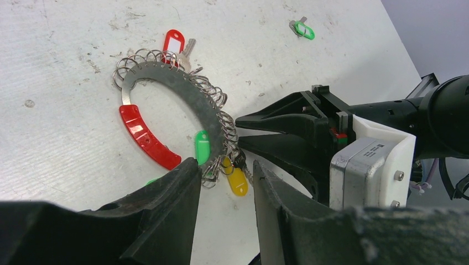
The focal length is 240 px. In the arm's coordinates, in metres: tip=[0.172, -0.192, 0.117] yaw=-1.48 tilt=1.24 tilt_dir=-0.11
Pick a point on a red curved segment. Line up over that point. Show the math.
Red curved segment: at (166, 158)
Going straight down, the gripper lands at: (173, 179)
Offset right in the image ~ -0.010 m
Offset up in the image ~ 0.019 m
Image right, in the arm's axes = (cos(yaw), sin(yaw)) = (cos(-1.48), sin(-1.48)) = (0.091, -0.996)
Image up, in the arm's axes = (-sin(yaw), cos(yaw)) = (0.996, 0.091)
Move = offset right * image right + offset up * image up = -0.010 * (0.091, -0.996) + 0.019 * (0.996, 0.091) = (0.018, 0.012) m
Goal = tip + move = (0.172, -0.192) + (0.018, 0.012) = (0.190, -0.180) m
Distance to move = sqrt(0.018**2 + 0.012**2) = 0.022 m
Already lined up (within 0.02 m)? 0.022 >= 0.02, so no
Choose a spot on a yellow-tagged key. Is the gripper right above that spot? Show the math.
Yellow-tagged key: at (236, 179)
Going straight down, the gripper lands at: (173, 179)
Offset right in the image ~ 0.072 m
Offset up in the image ~ 0.006 m
Image right, in the arm's axes = (cos(yaw), sin(yaw)) = (cos(-1.48), sin(-1.48)) = (0.091, -0.996)
Image up, in the arm's axes = (-sin(yaw), cos(yaw)) = (0.996, 0.091)
Move = offset right * image right + offset up * image up = 0.072 * (0.091, -0.996) + 0.006 * (0.996, 0.091) = (0.013, -0.071) m
Goal = tip + move = (0.172, -0.192) + (0.013, -0.071) = (0.185, -0.263) m
Distance to move = sqrt(0.013**2 + (-0.071)**2) = 0.072 m
Lined up (within 0.02 m)? 0.072 >= 0.02, so no
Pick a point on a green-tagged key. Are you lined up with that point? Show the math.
Green-tagged key: at (202, 143)
Going straight down, the gripper lands at: (173, 179)
Offset right in the image ~ 0.027 m
Offset up in the image ~ 0.040 m
Image right, in the arm's axes = (cos(yaw), sin(yaw)) = (cos(-1.48), sin(-1.48)) = (0.091, -0.996)
Image up, in the arm's axes = (-sin(yaw), cos(yaw)) = (0.996, 0.091)
Move = offset right * image right + offset up * image up = 0.027 * (0.091, -0.996) + 0.040 * (0.996, 0.091) = (0.042, -0.023) m
Goal = tip + move = (0.172, -0.192) + (0.042, -0.023) = (0.214, -0.215) m
Distance to move = sqrt(0.042**2 + (-0.023)**2) = 0.048 m
Lined up (within 0.02 m)? 0.048 >= 0.02, so no
